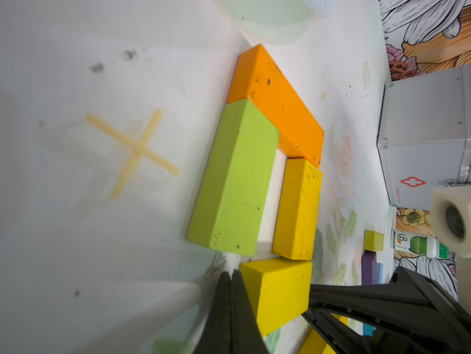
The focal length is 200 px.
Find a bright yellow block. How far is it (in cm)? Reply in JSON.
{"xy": [278, 291], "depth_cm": 10.4}
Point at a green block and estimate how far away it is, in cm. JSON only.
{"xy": [236, 177], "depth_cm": 8.3}
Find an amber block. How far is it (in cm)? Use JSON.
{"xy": [297, 208], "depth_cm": 12.2}
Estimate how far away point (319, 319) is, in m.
0.148
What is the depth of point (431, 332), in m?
0.113
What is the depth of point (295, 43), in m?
0.144
